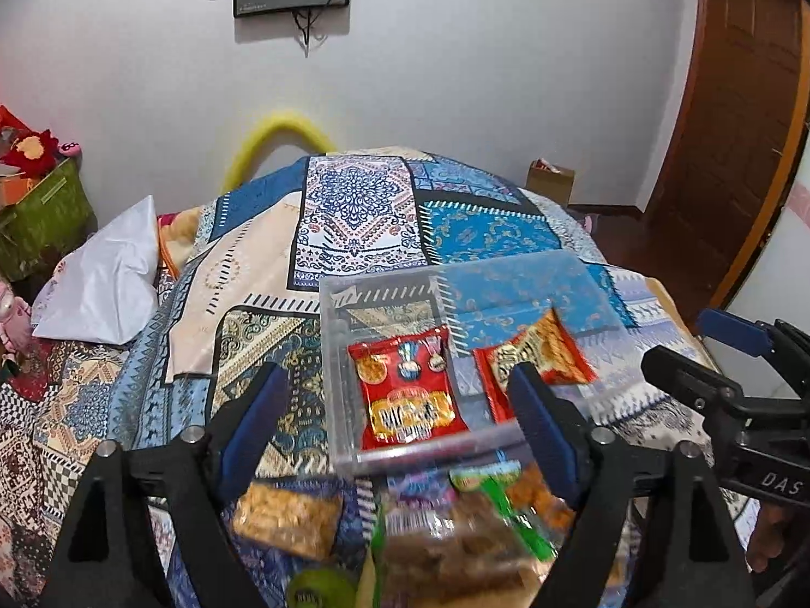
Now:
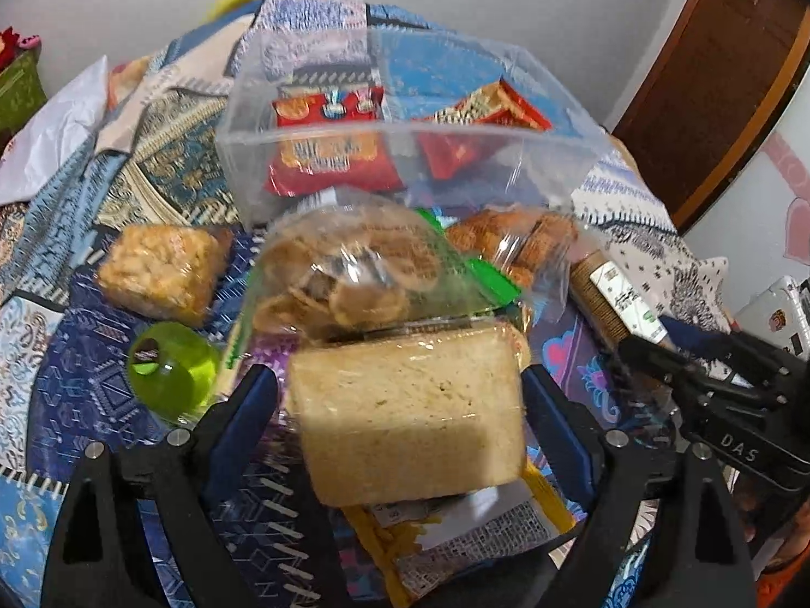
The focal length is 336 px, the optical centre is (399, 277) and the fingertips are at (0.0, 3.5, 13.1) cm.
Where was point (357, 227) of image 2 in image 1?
[453, 538]
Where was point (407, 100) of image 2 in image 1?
[467, 319]
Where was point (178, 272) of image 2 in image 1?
[309, 535]
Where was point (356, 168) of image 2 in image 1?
[436, 434]
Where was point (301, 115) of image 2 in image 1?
[381, 379]
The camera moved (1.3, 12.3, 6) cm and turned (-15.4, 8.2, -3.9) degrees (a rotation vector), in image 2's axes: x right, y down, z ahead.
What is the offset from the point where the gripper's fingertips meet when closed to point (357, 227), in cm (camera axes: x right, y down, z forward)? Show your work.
Same point in image 1: (453, 538)
Lens distortion: too large to triangulate
Depth: about 12.2 cm
Right of the camera = (x - centre x) * depth / focal length = (357 - 399) * 12.2 / 336 = -1.5 cm
Down from the camera = (y - centre y) * depth / focal length = (227 - 277) * 12.2 / 336 = -1.8 cm
Offset = (right, down, depth) - fingertips = (-1.5, -1.8, 12.2) - (0.0, 3.5, 13.1) = (-1.5, -5.3, -0.9) cm
If I closed now, would that point be between the fingertips? no
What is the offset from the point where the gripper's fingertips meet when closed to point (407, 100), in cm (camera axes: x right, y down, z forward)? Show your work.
Same point in image 1: (467, 319)
Lens distortion: too large to triangulate
Depth: about 29.4 cm
Right of the camera: about 0.8 cm
Down from the camera: about -17.2 cm
Offset = (right, down, depth) - fingertips = (0.8, -17.2, 29.4) - (0.0, 3.5, 13.1) = (0.8, -20.7, 16.3) cm
If I closed now, would that point be between the fingertips? no
